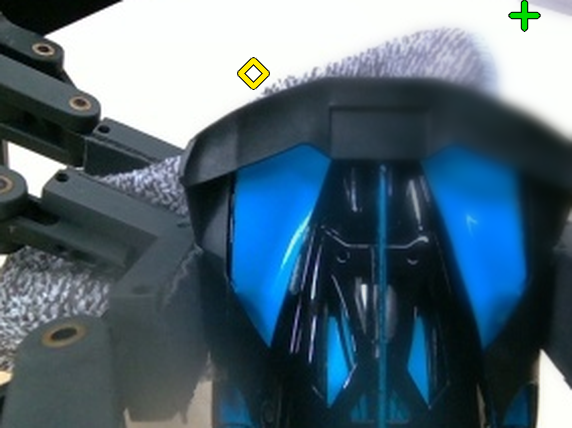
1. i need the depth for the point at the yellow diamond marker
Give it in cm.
approx. 36.1 cm
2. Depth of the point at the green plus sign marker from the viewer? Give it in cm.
approx. 36.1 cm
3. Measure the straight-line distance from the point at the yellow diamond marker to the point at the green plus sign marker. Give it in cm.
approx. 24.0 cm
